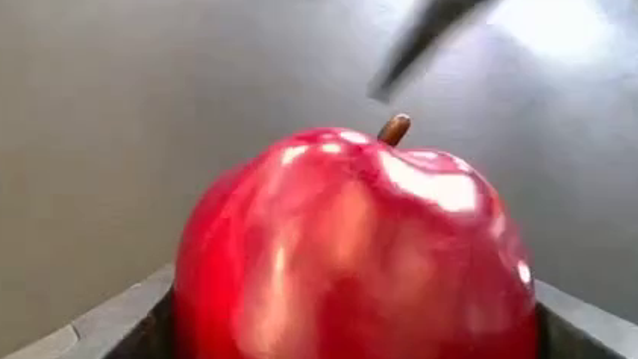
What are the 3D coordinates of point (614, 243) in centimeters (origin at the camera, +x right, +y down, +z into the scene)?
(12.9, 2.8, 21.8)

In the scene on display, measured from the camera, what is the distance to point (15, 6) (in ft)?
0.593

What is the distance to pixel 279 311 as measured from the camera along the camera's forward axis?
7.2 cm

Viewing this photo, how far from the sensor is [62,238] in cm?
14.9

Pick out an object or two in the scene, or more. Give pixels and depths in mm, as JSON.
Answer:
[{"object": "dark red apple", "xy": [356, 305], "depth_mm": 72}]

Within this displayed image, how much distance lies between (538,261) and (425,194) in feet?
0.475

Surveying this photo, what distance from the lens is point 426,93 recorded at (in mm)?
224

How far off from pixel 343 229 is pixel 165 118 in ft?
0.407

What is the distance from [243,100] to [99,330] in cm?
13.3

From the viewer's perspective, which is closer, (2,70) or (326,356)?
(326,356)

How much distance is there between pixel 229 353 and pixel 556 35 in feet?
0.864

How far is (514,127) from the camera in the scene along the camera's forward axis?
231mm

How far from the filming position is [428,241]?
7.6 centimetres

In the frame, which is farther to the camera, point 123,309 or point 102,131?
point 102,131

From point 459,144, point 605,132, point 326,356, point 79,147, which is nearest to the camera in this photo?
point 326,356

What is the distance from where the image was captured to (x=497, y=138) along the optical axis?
0.225 m

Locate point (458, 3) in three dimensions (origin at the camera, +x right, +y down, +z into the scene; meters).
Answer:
(0.043, -0.054, 0.155)

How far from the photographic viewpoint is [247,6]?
0.215m
